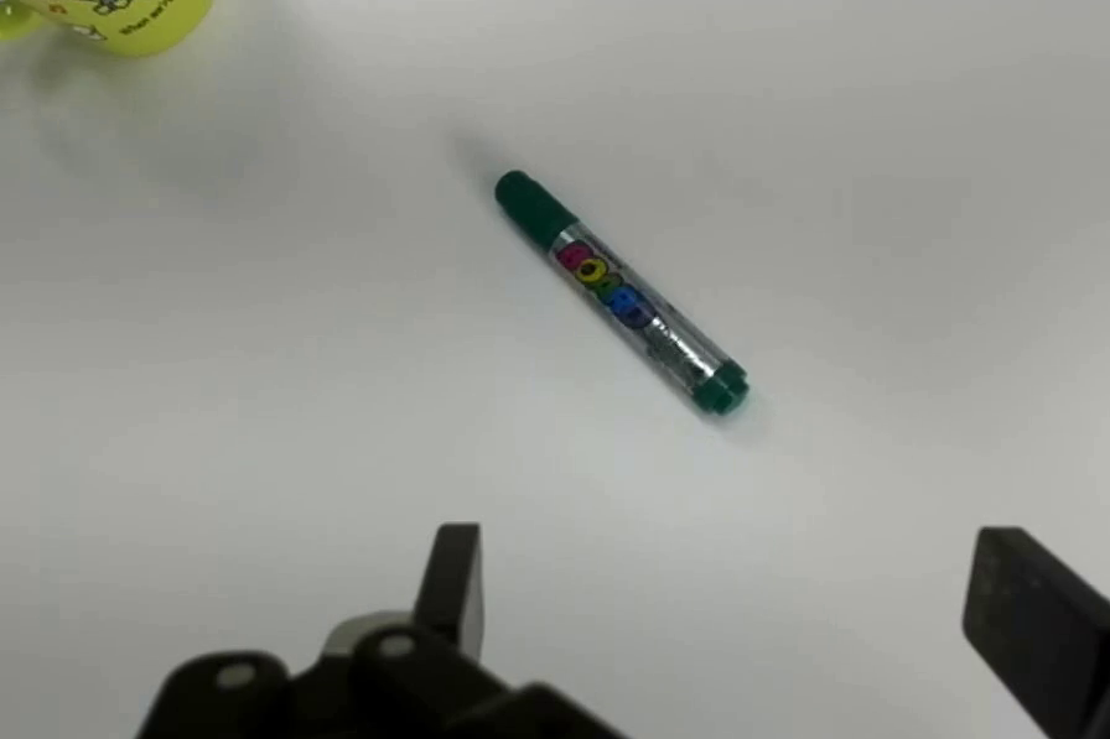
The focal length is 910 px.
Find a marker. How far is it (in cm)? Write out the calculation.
Pixel: (651, 323)
Opposite edges: (497, 184), (739, 404)
Apparent size = √((739 - 497)² + (404 - 184)²) = 327 px
Real size ≈ 12.5 cm
Depth = focal length × real size / apparent size = 910 × 12.5 / 327 = 34.8 cm
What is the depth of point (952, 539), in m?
0.309
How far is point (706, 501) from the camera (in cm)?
32.8
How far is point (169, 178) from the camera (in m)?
0.388
